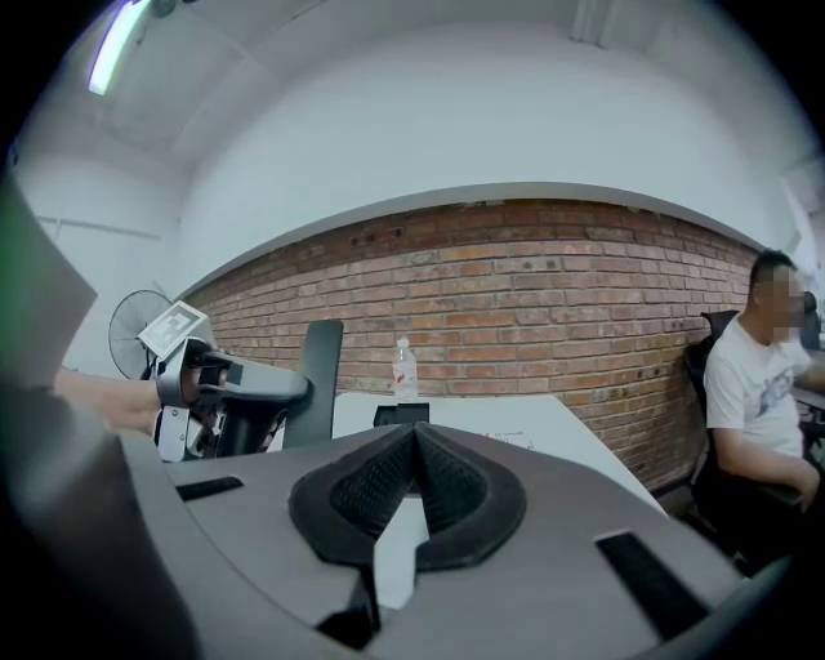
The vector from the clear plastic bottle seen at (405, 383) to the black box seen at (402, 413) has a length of 155mm.
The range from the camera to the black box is 391mm.
